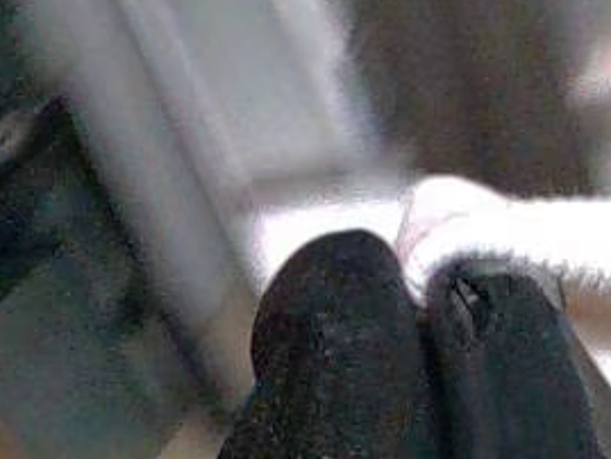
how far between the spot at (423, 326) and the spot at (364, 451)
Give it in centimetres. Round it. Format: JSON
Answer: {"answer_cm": 2}
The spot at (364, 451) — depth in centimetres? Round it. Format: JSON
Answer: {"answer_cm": 6}
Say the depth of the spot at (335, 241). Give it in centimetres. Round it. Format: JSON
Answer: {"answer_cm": 9}
